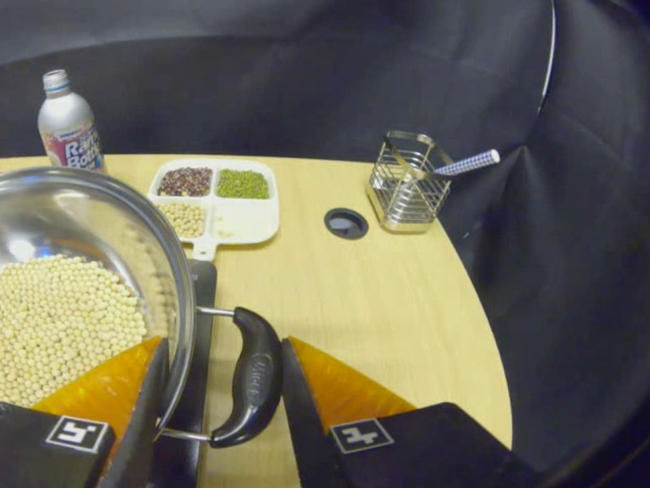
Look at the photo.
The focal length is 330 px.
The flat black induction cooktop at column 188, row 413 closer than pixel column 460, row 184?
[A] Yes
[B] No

A

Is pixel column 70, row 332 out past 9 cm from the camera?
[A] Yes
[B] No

A

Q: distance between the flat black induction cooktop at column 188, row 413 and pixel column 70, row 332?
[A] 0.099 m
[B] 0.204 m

A

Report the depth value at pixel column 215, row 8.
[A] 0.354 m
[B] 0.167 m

A

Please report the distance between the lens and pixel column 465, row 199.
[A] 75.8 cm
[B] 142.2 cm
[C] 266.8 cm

A

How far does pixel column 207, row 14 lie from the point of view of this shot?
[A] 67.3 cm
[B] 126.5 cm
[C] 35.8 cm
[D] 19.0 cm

C

